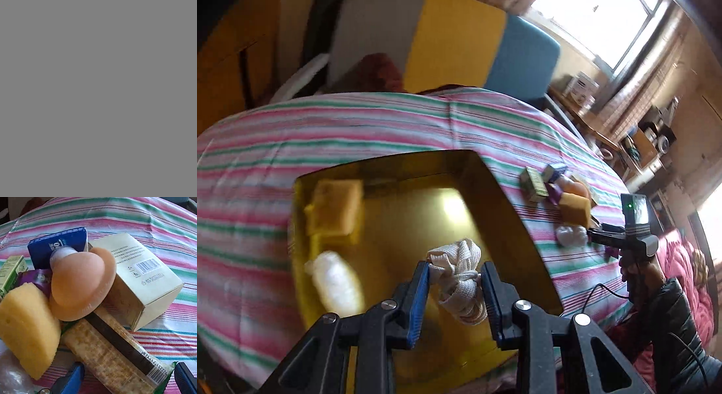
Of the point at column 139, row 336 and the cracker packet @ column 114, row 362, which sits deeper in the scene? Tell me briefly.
The point at column 139, row 336, by depth.

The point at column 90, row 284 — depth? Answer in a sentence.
The point at column 90, row 284 sits about 109 millimeters away.

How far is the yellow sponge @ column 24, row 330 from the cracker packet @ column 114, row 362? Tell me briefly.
Around 72 millimeters, point to point.

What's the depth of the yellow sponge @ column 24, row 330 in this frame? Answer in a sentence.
It's roughly 84 millimeters from the lens.

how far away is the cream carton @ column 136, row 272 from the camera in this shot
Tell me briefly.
About 118 millimeters.

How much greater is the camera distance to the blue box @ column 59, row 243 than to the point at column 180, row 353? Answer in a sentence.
My estimate is 38 millimeters.

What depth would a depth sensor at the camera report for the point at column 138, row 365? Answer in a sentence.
That's 95 millimeters.

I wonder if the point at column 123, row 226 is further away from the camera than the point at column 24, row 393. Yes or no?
Yes.

